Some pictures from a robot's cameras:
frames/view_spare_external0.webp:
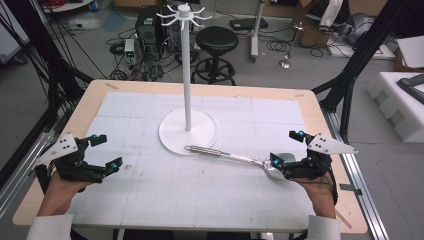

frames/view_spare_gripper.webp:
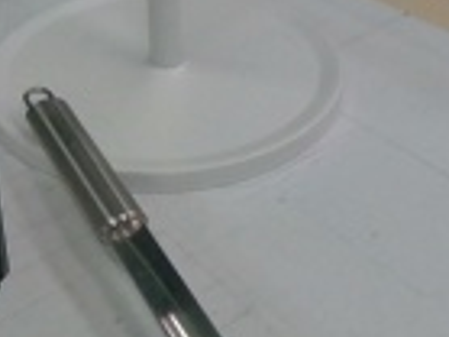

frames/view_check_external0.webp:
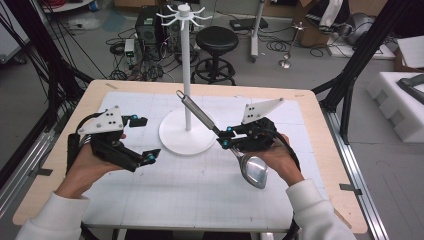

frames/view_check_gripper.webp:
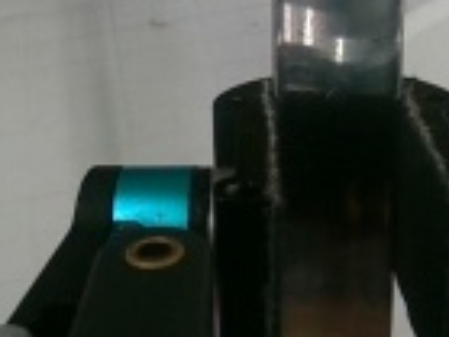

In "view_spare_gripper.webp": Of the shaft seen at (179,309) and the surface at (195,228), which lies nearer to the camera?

shaft seen at (179,309)

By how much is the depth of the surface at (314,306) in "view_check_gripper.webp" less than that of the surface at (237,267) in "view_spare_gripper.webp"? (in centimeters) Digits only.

20.8

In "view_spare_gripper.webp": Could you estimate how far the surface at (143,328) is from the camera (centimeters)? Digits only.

28.0

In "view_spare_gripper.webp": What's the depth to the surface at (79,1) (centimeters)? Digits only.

47.4

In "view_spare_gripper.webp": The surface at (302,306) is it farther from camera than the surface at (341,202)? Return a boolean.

false

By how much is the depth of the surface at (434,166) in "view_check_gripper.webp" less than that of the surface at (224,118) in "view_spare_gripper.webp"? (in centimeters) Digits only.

29.1

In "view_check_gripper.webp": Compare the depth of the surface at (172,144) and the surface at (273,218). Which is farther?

surface at (172,144)

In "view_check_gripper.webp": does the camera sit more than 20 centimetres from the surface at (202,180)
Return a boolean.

false

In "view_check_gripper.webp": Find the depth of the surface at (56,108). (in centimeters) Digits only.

35.5

